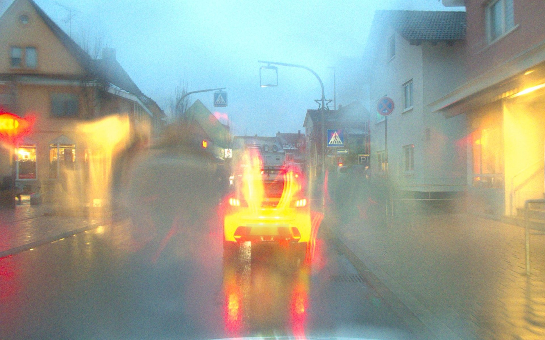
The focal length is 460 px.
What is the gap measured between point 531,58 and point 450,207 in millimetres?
9592

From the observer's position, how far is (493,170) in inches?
521

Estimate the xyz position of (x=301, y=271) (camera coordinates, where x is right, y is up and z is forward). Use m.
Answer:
(0.43, -1.74, 8.01)

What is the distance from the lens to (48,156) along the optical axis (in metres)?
31.3

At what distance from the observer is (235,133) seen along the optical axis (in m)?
50.1

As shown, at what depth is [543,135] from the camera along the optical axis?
11.4m

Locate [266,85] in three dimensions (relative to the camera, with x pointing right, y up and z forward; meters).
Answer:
(-0.45, 3.38, 19.88)

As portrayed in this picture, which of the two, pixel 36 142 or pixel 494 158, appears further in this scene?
pixel 36 142

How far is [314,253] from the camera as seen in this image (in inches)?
329

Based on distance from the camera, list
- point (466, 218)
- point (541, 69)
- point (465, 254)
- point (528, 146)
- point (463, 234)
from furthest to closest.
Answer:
point (466, 218) > point (528, 146) > point (463, 234) > point (541, 69) > point (465, 254)

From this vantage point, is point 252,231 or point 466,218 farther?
point 466,218

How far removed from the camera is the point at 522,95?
36.9 feet

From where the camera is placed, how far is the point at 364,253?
8.34 meters

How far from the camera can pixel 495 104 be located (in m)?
12.8

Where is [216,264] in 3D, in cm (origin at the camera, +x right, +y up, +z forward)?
(-104, -158, 784)

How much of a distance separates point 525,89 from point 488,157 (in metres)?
4.38

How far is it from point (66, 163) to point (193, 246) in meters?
25.4

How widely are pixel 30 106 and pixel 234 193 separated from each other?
2795cm

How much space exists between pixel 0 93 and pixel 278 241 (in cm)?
3013

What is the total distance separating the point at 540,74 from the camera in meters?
9.03

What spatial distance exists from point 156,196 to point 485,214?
59.5ft

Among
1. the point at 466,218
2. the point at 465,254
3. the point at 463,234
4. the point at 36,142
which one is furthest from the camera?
the point at 36,142

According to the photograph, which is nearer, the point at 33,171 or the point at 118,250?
the point at 118,250
